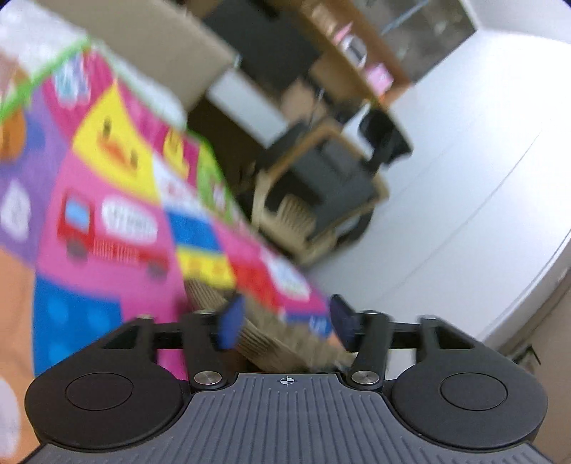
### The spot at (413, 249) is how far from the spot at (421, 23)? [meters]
1.924

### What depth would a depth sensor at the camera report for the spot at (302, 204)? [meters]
1.134

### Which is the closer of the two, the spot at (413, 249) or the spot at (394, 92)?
spot at (413, 249)

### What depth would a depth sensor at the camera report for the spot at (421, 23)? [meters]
1.474

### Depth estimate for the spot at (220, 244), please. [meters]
0.435

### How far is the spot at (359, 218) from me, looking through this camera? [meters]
1.243

